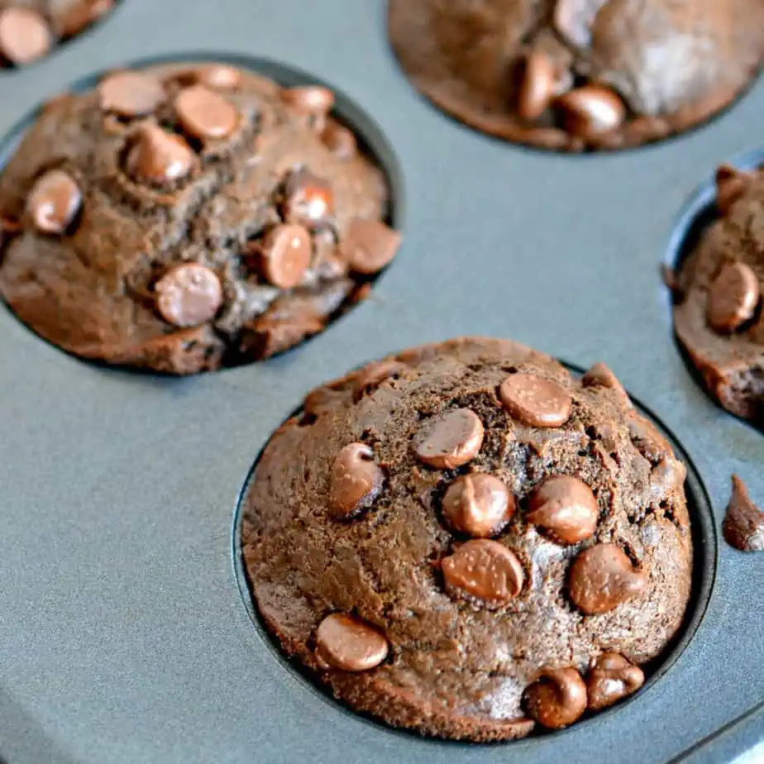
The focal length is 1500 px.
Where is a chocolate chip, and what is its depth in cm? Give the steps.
Pixel: (483, 573)
Edge pixels: (441, 566), (522, 580)
Apparent size = √((522 − 441)² + (580 − 566)²) = 82 px
Real size ≈ 1.2 cm
Depth = focal length × real size ÷ apparent size = 1500 × 1.2 ÷ 82 = 22.0 cm
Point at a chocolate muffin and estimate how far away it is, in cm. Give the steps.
Pixel: (470, 540)
Edge pixels: (245, 517), (691, 563)
Apparent size = √((691 − 245)² + (563 − 517)²) = 448 px
Real size ≈ 6.5 cm
Depth = focal length × real size ÷ apparent size = 1500 × 6.5 ÷ 448 = 21.8 cm
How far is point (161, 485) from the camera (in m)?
0.24
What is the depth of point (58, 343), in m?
0.26
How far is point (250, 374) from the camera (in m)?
0.26
